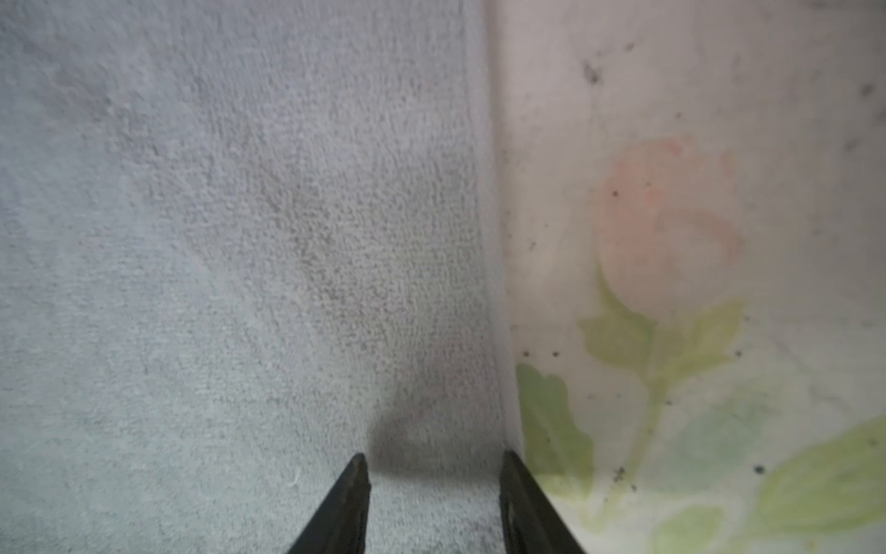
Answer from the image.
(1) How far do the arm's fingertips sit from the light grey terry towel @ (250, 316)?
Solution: 2.8 in
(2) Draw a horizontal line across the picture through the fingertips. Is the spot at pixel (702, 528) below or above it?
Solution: below
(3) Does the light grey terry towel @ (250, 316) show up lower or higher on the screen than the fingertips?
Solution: higher
